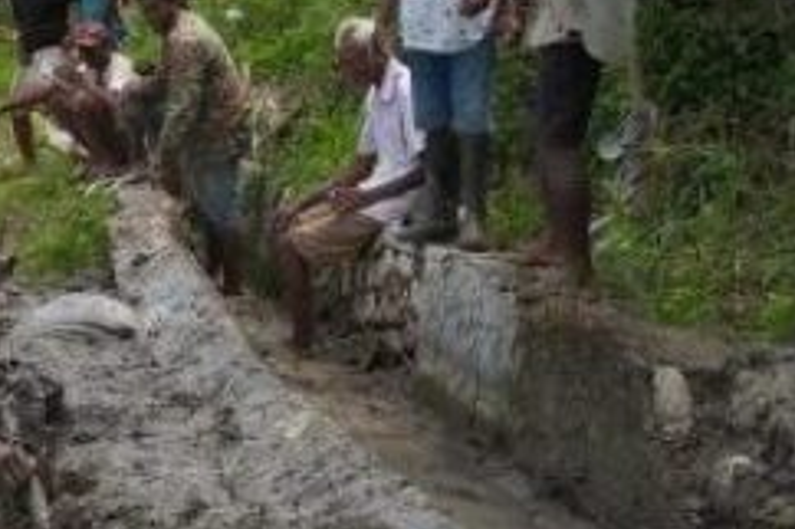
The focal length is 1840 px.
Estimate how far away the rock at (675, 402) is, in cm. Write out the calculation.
Edges: (669, 365), (674, 439)
Actual size ≈ 20.1 cm
Size in pixels = √((674 - 669)² + (439 - 365)²) = 74 px
Depth = focal length × actual size / size in pixels = 1840 × 20.1 / 74 = 499.8 cm
